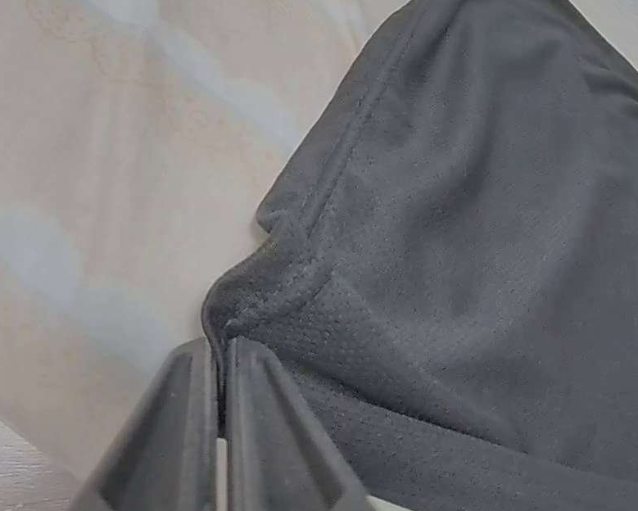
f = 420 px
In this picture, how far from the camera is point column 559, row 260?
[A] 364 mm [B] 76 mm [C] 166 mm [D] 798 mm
C
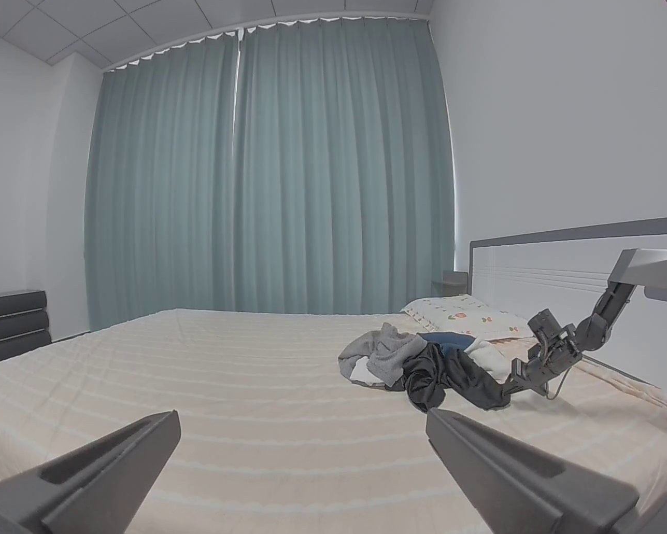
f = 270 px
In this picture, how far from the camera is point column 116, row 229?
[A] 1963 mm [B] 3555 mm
A
